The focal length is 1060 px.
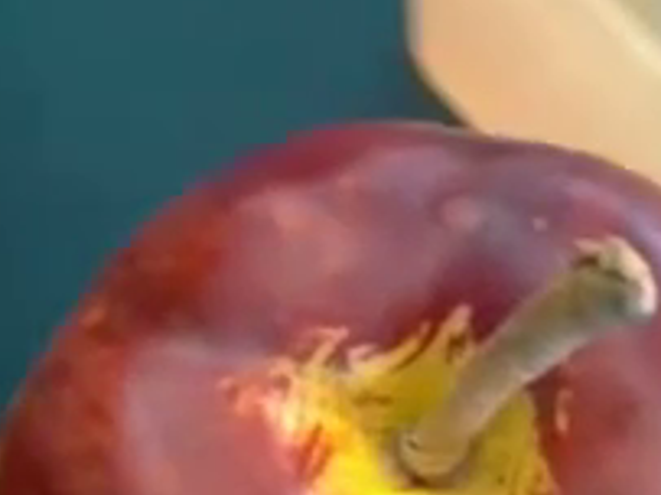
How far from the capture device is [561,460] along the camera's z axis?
0.269ft

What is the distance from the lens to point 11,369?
0.184m

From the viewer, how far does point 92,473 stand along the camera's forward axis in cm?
8.2

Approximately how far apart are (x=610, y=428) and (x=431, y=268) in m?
0.020

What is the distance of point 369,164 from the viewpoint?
98 mm

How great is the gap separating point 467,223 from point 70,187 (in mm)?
124

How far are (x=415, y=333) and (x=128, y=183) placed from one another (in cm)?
12.4

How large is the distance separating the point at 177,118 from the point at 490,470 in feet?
0.452

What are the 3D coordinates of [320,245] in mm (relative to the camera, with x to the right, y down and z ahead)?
(-1, 0, 92)

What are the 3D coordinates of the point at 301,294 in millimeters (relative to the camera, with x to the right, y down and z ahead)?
(-2, 4, 90)

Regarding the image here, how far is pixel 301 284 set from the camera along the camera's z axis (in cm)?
9.0

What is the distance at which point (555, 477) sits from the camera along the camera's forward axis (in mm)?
82

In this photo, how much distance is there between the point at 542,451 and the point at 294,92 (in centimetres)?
14.0

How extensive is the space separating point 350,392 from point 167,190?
0.122 meters

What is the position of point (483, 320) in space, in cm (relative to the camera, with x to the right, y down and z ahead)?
(1.3, 0.6, 8.7)

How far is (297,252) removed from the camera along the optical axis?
9.2 centimetres

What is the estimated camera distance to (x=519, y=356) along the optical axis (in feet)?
0.255

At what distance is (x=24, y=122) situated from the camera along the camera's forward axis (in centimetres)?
20.5
